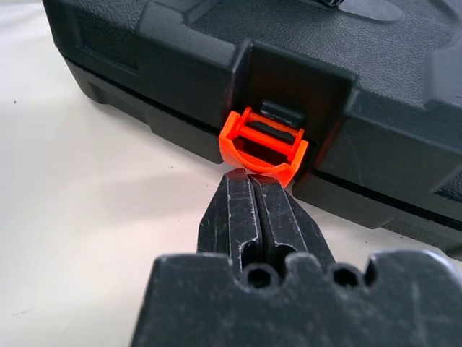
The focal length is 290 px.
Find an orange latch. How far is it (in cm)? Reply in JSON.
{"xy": [249, 148], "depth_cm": 10.3}
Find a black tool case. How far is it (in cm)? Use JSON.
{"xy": [368, 69], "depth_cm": 9.4}
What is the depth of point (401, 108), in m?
0.09
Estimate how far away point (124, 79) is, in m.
0.12
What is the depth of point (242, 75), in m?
0.10
